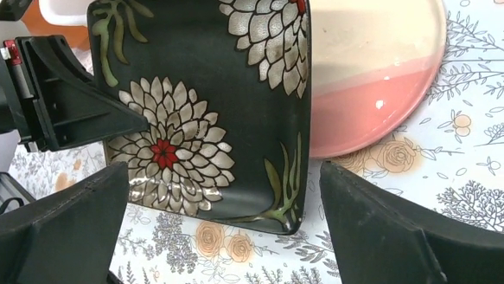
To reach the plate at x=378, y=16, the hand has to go right.
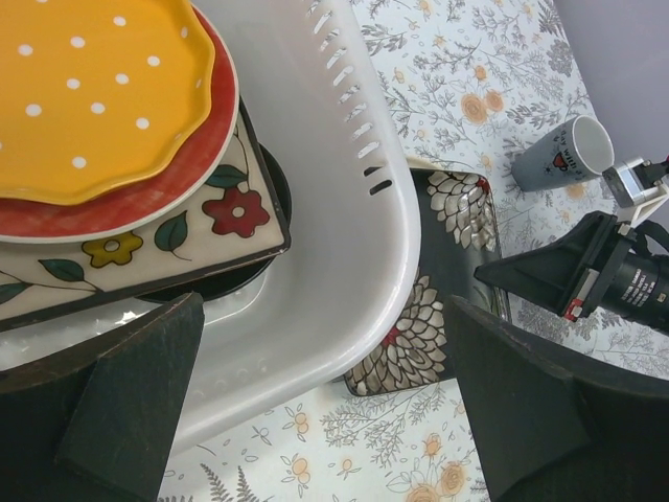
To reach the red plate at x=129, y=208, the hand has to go left.
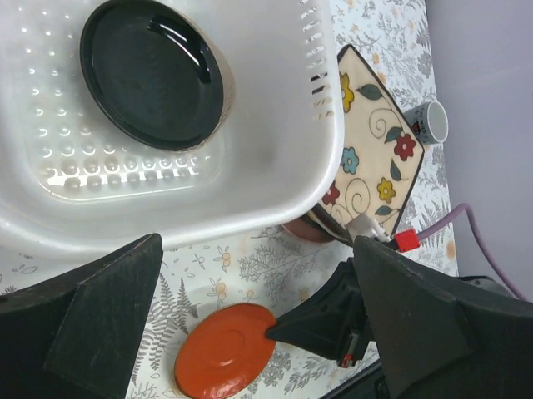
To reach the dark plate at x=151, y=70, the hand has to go left.
